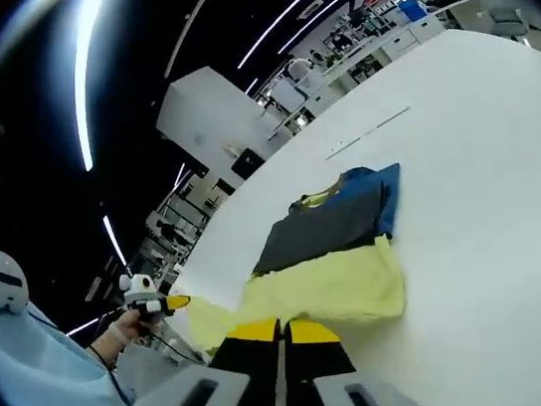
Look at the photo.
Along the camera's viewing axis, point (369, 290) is 20 centimeters out.
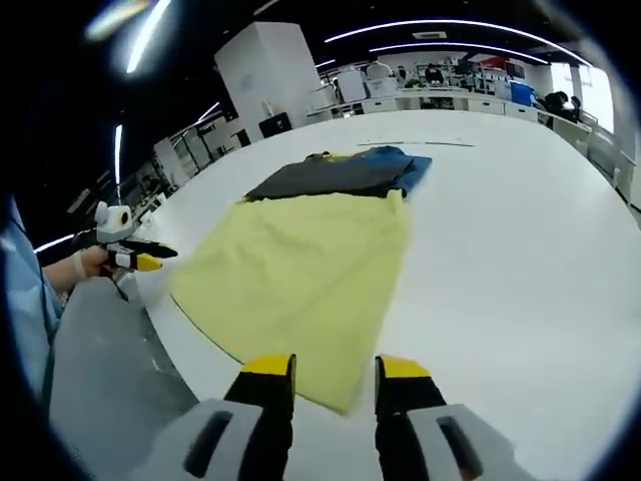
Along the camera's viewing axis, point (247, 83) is 201 centimeters out.
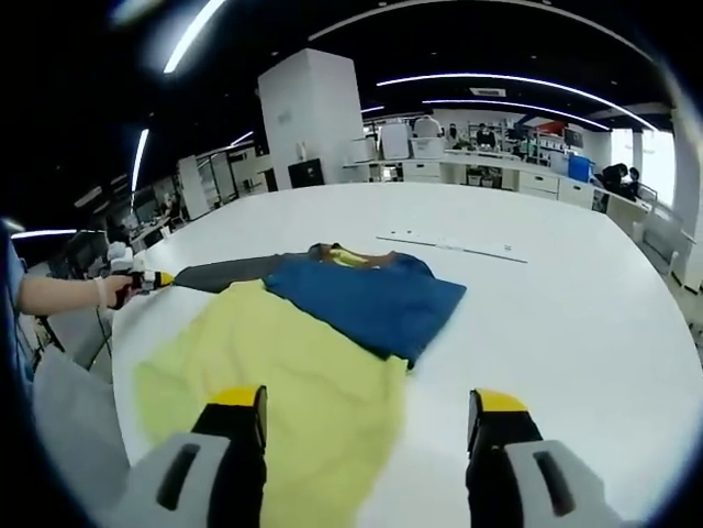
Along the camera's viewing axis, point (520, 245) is 37 centimeters out.
